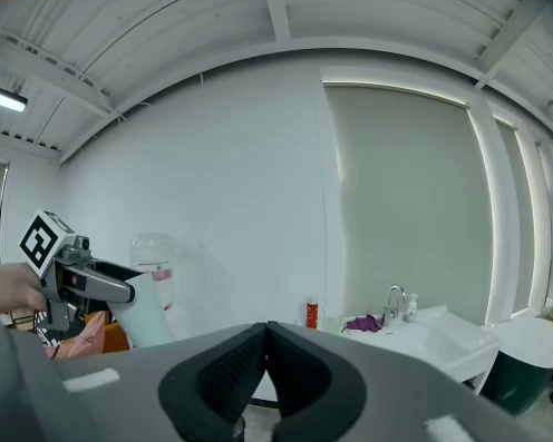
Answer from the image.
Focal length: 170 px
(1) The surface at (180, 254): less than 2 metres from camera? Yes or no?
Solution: yes
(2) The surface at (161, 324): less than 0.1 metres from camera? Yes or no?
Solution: no
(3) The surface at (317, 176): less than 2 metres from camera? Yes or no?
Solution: yes
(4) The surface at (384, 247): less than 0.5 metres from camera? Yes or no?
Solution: no
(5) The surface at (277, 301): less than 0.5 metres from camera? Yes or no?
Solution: no
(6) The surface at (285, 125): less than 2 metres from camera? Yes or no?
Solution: yes
